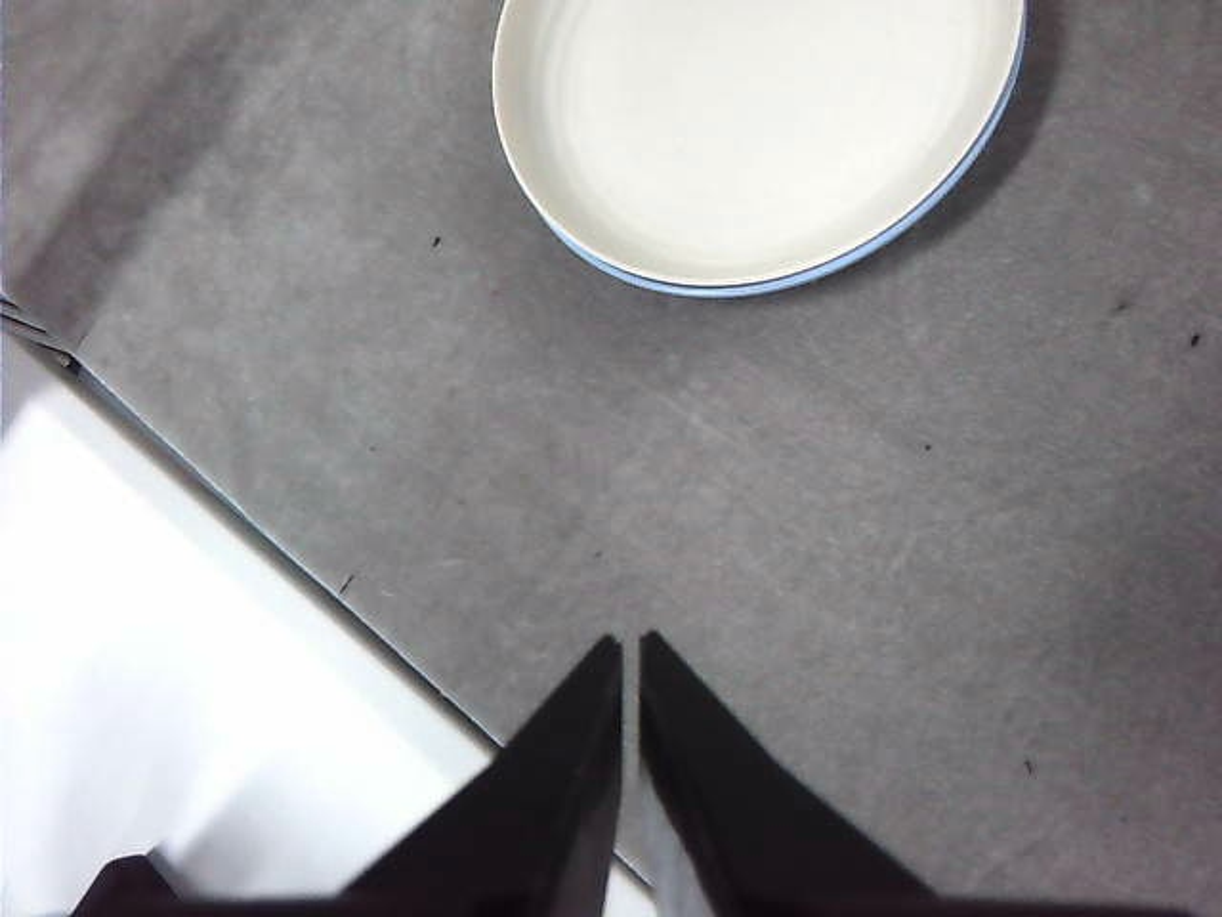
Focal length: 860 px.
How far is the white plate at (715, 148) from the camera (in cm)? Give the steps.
True size ≈ 18.4 cm
Edge pixels: (505, 148), (980, 148)
Size in pixels = 980 - 505 = 475 px
Depth = focal length * true size / size in pixels = 860 * 18.4 / 475 = 33.3 cm
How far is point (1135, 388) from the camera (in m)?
0.28
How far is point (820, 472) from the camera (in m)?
0.31
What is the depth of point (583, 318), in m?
0.36
